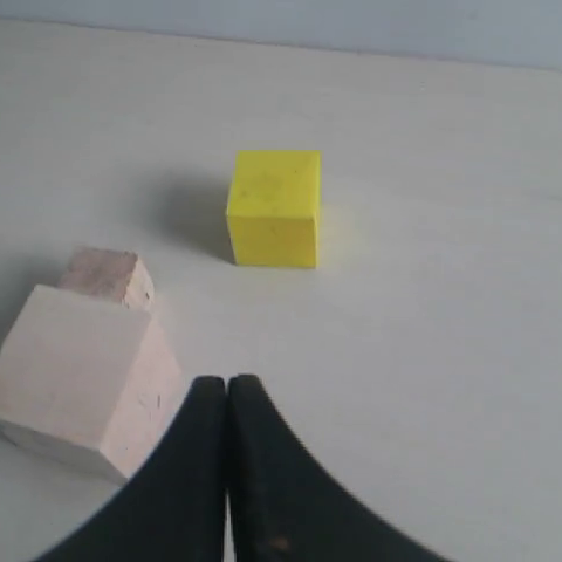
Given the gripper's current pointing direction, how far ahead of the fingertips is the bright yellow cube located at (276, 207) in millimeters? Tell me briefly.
Around 273 millimetres to go.
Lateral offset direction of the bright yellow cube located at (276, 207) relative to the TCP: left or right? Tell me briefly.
Hmm, right.
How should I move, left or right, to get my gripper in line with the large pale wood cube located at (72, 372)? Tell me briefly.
left
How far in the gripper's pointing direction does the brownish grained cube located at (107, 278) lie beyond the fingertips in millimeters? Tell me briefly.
Around 260 millimetres to go.
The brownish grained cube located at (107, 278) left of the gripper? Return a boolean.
true
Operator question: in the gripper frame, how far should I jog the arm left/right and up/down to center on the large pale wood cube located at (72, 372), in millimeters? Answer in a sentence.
Go 80 millimetres left and 96 millimetres down.
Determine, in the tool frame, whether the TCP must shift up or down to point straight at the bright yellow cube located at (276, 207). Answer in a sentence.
You'd move down.
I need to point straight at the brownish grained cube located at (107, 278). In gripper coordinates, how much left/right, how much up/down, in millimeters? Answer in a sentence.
It's 74 millimetres left and 75 millimetres down.
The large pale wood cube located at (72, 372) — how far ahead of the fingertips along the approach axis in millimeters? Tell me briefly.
176 millimetres forward.
